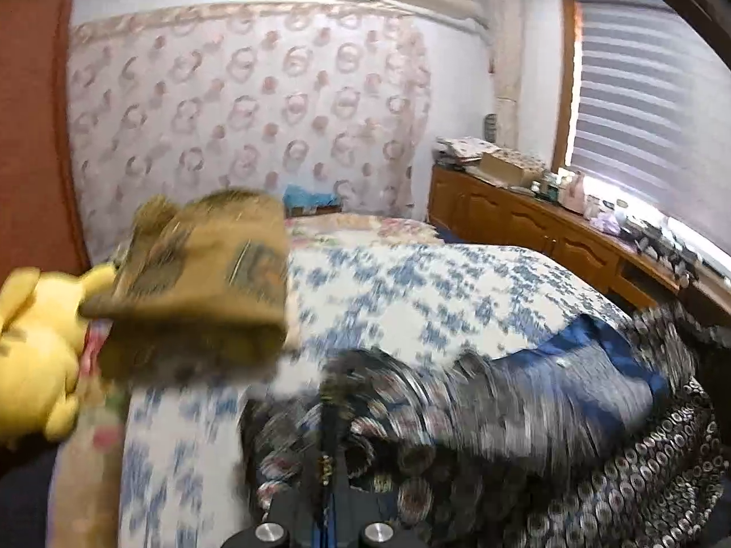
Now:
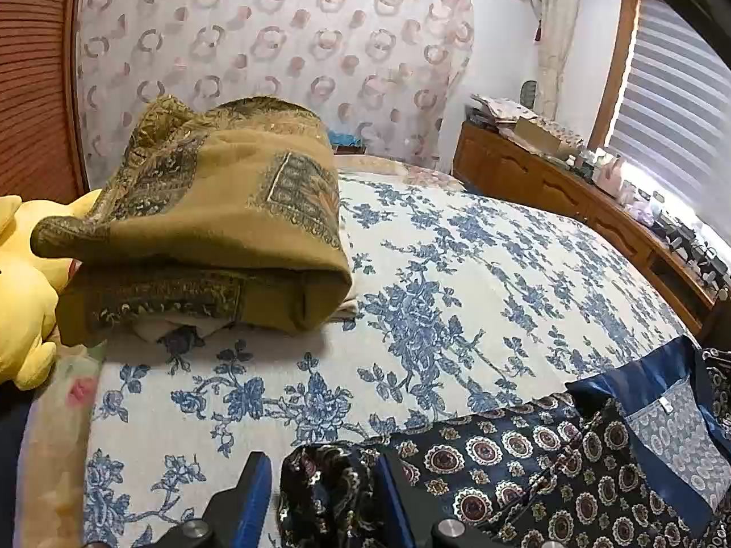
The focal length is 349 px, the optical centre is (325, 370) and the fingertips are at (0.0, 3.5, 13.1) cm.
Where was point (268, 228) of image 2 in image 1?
[233, 299]
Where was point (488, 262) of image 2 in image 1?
[415, 300]
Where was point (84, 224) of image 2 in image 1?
[114, 303]
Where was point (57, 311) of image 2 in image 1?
[98, 359]
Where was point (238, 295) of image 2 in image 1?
[219, 343]
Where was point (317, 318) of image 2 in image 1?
[268, 355]
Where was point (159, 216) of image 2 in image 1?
[163, 295]
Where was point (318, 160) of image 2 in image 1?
[271, 243]
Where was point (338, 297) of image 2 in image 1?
[280, 342]
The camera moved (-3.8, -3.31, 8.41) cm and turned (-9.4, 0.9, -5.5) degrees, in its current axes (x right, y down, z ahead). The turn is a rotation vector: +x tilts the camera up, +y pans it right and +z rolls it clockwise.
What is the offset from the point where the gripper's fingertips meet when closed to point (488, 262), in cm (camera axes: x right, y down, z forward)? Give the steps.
In image 1: (415, 300)
Lens distortion: too large to triangulate
Depth: about 25.8 cm
Right of the camera: about 13.6 cm
Down from the camera: about -9.0 cm
From the fingertips = (right, down, depth) - fingertips = (13.6, -9.0, 25.8) - (0.0, 3.5, 13.1) = (13.6, -12.5, 12.7) cm
Would the fingertips close on that exact spot? no
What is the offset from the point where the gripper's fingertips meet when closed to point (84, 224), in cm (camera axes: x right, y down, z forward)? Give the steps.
In image 1: (114, 303)
Lens distortion: too large to triangulate
Depth: about 13.7 cm
Right of the camera: about -12.5 cm
Down from the camera: about -7.5 cm
From the fingertips = (right, down, depth) - fingertips = (-12.5, -7.5, 13.7) - (0.0, 3.5, 13.1) = (-12.5, -11.0, 0.6) cm
Would the fingertips close on that exact spot? no
